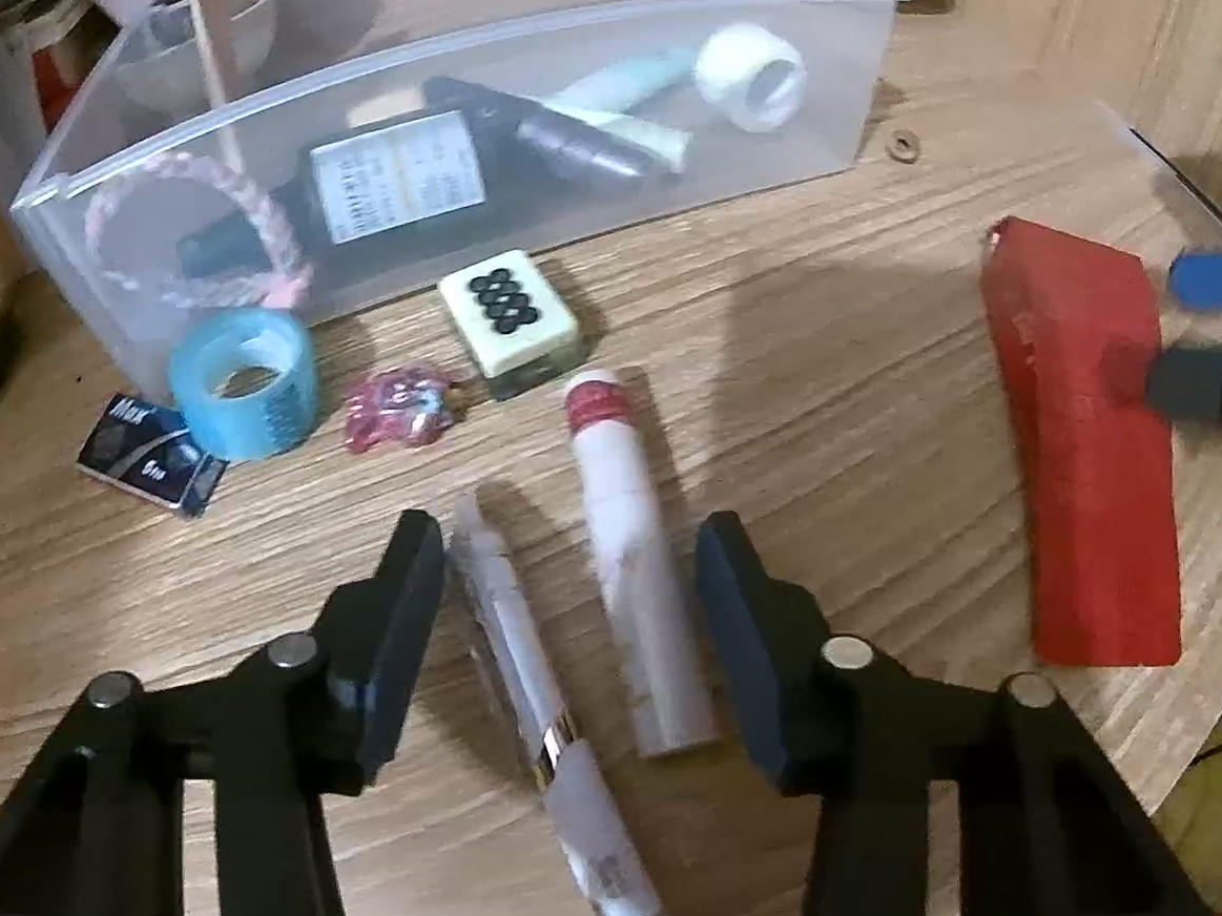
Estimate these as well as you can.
> When the blue tape roll near (243, 376) is dragged toward the photo's centre, which side of it trails, right or left?
left
> If the blue tape roll near (243, 376) is dragged toward the pale tube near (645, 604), which side of the blue tape roll near (243, 376) trails, left or right?
left
> If the two were slid sideways, each keeping its distance from the camera, until they overlapped in the picture, which of the pale tube or the white roll near (750, 73) would be on top?
the pale tube
